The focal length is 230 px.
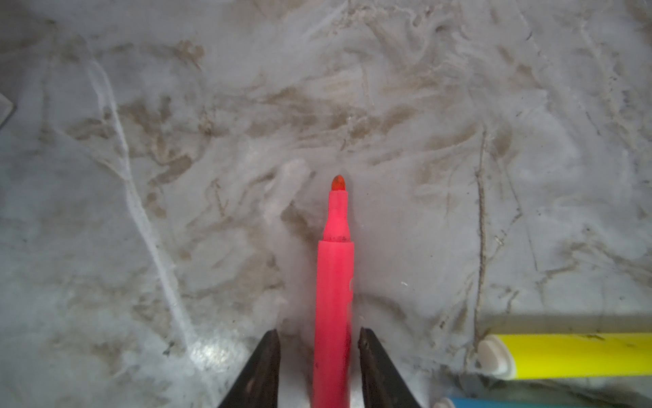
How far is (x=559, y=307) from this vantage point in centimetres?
10.5

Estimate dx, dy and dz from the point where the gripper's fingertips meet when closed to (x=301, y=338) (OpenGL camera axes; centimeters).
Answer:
(-0.9, -0.1, -0.4)

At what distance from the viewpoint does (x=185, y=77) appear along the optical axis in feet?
0.336

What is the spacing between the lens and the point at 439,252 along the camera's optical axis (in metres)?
0.104

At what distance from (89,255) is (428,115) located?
16.0cm

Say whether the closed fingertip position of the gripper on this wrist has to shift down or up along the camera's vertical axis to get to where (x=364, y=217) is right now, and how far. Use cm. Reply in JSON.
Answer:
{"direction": "up", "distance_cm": 4.8}

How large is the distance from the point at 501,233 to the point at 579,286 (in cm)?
4.4

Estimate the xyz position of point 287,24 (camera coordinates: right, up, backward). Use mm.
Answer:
(-16, 81, -106)

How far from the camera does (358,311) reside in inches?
3.98

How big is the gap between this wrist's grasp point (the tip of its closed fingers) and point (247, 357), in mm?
33

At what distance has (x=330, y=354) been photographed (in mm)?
87

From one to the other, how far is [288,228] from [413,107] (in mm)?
78

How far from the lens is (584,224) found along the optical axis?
10.8 cm

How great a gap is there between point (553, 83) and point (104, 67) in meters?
0.208

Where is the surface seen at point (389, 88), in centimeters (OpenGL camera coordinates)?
(3.1, 5.4, -10.7)

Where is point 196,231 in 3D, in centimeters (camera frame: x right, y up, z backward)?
(-5.5, -0.8, -10.0)

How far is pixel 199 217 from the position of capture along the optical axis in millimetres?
100

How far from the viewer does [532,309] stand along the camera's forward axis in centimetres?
10.5

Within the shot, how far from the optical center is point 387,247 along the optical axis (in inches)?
4.06

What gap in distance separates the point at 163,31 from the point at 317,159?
0.088 meters

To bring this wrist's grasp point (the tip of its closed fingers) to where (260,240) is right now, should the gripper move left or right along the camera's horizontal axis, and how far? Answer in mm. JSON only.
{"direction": "left", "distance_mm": 27}

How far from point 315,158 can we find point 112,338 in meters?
0.112
